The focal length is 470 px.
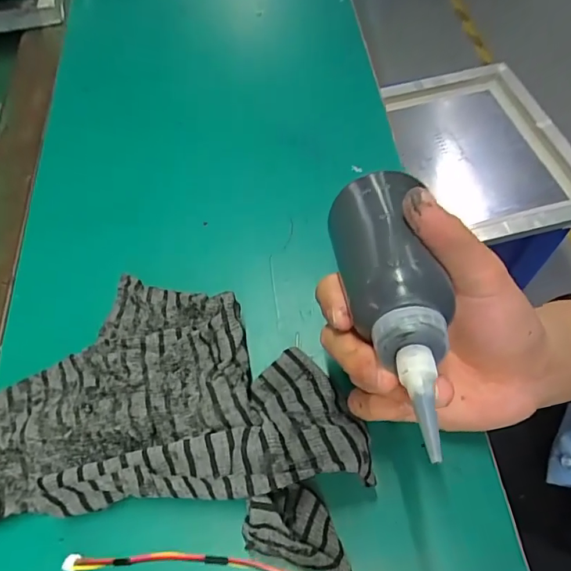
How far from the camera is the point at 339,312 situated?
8.45 inches

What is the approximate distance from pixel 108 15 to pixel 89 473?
84.3 cm

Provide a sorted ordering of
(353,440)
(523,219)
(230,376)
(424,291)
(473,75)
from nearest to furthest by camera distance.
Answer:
(424,291)
(353,440)
(230,376)
(523,219)
(473,75)

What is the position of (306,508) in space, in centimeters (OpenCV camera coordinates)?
(1.1, 11.6, 23.7)

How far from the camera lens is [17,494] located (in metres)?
0.27

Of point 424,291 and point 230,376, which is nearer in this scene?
point 424,291

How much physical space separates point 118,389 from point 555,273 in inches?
48.78

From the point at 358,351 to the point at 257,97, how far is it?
3.586 ft

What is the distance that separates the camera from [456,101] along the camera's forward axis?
3.163 feet

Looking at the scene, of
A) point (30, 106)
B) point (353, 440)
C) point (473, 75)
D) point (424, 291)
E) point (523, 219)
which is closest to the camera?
point (424, 291)

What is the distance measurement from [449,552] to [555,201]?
0.75m

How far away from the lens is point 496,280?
0.22 metres

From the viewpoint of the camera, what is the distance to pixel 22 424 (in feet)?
0.93

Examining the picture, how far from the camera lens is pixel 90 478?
0.778 feet

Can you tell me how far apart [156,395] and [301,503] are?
0.10 meters

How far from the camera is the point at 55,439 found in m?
0.27

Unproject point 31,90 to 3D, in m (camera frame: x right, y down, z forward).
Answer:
(-0.238, -0.182, 0.449)

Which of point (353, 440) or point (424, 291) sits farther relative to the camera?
point (353, 440)

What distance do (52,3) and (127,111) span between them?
0.45 metres

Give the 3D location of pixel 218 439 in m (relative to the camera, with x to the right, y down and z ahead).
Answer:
(-0.035, 0.081, 0.244)

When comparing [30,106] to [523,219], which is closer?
[30,106]

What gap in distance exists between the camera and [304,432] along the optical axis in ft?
0.79

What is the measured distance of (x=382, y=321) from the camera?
0.19 meters
